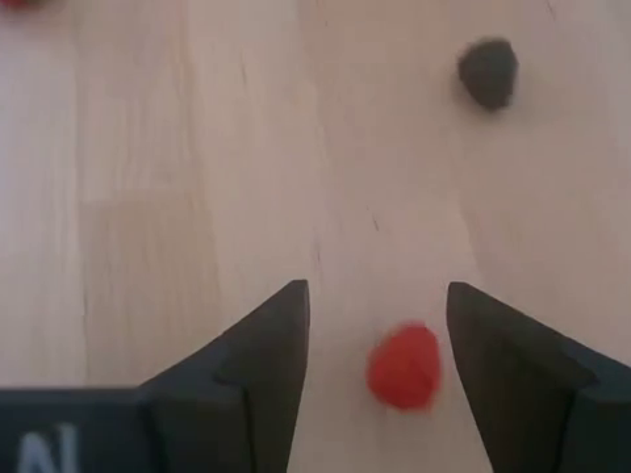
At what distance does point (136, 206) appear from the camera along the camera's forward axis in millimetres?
163

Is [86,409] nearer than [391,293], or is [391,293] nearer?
[86,409]

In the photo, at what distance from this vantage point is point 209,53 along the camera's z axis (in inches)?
7.12

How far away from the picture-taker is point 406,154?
0.547ft

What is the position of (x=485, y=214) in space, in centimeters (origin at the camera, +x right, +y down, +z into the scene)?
(6.5, -0.8, 15.9)

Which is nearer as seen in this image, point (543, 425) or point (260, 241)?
point (543, 425)

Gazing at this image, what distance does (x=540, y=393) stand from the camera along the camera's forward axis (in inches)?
2.49

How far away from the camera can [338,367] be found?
0.15 m

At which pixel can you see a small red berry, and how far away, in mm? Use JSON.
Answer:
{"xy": [404, 365], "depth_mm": 131}

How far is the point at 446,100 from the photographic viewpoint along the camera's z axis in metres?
0.17

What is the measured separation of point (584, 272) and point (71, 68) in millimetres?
219

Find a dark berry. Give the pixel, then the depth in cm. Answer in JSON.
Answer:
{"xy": [489, 72], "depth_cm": 16.1}

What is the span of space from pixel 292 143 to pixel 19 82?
11.5 cm

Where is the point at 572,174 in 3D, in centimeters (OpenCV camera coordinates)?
(10.3, -2.5, 16.3)

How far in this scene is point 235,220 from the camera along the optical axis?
16.1 cm

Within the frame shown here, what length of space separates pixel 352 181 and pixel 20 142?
130 mm

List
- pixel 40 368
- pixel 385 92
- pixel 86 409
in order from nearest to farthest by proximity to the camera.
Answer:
1. pixel 86 409
2. pixel 40 368
3. pixel 385 92

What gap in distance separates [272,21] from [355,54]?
39 mm

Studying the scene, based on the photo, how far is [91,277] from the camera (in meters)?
0.16
